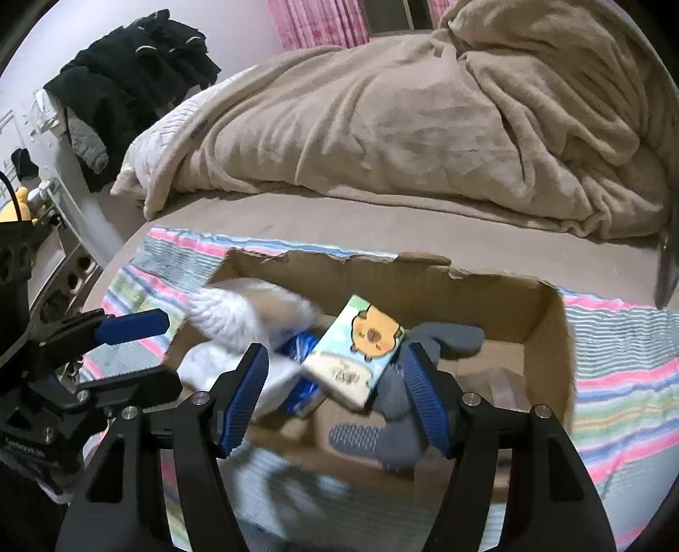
**Question:** What's the distance from my viewpoint to the open cardboard box located at [548, 331]? Tell me briefly.
**Answer:** Maybe 12.2cm.

**Question:** distance from camera to the blue packet located at [301, 348]? Tell me briefly.
**Answer:** I'd say 17.4cm.

**Question:** The rumpled tan blanket located at [425, 119]: more than 12cm from the lens or not? (yes/no)
**Answer:** Yes.

**Question:** ok so the spot at pixel [473, 167] and the spot at pixel [228, 468], which one is further away from the camera in this shot
Tell me briefly.
**Answer:** My answer is the spot at pixel [473, 167].

**Question:** depth of the spot at pixel [403, 133]
Tell me briefly.
**Answer:** It's 28.7cm away.

**Question:** The rumpled tan blanket located at [425, 119] and the open cardboard box located at [548, 331]: distance? Tell me briefly.
**Answer:** Approximately 27.4cm.

